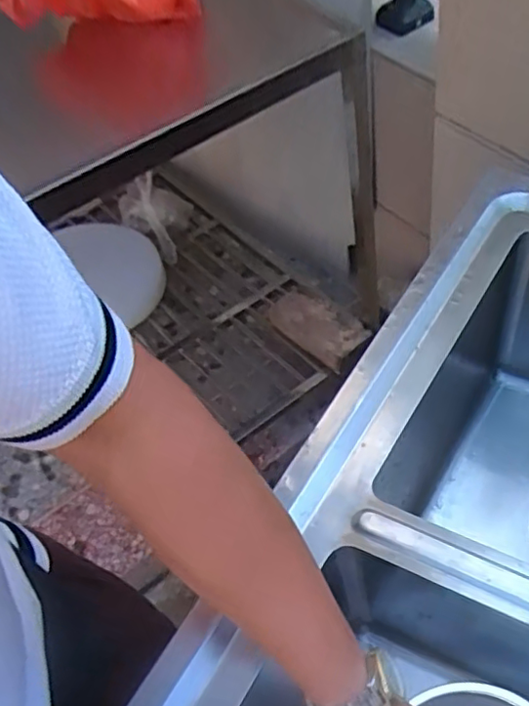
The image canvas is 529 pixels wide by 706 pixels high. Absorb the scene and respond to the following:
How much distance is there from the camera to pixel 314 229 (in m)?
1.749

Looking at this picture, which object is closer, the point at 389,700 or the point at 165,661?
the point at 389,700

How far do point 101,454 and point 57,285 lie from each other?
80 mm

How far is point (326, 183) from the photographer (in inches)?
63.77

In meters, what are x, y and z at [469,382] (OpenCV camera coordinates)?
(0.312, 0.046, 0.866)

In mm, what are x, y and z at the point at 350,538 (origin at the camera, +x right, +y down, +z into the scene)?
(72, 157, 471)

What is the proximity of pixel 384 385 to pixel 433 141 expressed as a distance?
79.5cm

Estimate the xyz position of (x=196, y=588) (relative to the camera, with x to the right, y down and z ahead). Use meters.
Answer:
(-0.040, 0.136, 0.327)

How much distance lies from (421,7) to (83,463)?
1.293 m

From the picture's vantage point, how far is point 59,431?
288 mm

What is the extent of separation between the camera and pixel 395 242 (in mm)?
1527

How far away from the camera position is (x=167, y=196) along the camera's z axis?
1823mm

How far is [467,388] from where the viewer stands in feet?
2.837

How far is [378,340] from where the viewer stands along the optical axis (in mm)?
612

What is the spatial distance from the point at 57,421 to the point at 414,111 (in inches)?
45.03

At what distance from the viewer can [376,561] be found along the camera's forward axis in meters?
0.452

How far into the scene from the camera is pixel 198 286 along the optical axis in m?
1.667

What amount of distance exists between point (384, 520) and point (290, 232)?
142.2 cm

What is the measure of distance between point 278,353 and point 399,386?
86.8 centimetres
